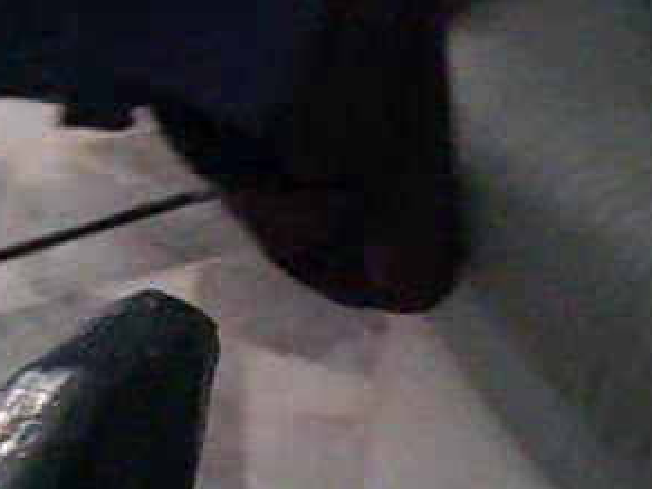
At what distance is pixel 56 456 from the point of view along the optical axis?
6.7 cm

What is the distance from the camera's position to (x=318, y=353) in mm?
1000

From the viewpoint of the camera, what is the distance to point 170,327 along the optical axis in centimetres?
8.9

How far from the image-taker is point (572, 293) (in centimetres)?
58.5

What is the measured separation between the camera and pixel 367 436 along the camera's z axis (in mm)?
921

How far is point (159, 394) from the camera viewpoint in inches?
3.30

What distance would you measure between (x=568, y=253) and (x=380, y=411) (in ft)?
1.335

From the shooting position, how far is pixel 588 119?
2.038 feet

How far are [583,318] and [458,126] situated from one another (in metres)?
0.170

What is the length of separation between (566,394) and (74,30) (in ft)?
1.314

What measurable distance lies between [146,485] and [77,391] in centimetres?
1.3

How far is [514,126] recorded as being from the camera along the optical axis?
2.079ft

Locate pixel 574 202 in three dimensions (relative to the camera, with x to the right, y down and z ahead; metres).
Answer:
(0.166, -0.029, 0.588)

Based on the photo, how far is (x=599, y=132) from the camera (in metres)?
0.610

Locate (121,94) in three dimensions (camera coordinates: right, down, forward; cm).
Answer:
(-12.9, -9.6, 59.8)

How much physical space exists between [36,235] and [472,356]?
1.993ft

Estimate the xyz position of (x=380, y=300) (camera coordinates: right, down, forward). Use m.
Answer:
(0.044, 0.044, 0.719)
